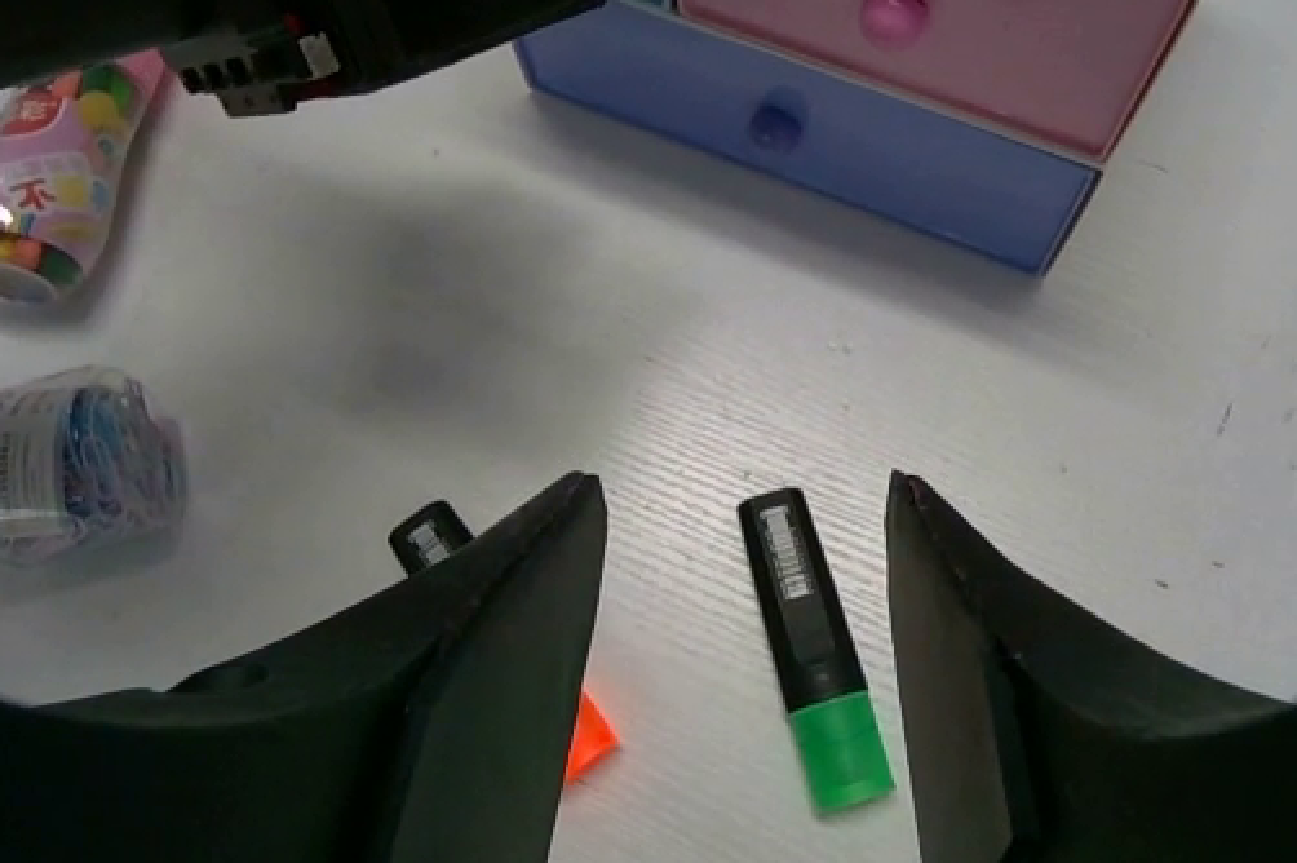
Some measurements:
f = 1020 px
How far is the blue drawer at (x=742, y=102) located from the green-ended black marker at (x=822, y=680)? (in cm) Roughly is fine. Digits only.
21
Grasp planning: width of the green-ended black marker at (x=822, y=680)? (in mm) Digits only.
25
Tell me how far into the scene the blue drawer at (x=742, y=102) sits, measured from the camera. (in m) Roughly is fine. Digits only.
0.37
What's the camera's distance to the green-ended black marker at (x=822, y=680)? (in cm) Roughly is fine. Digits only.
33
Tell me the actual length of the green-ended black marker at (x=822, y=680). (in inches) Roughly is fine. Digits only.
4
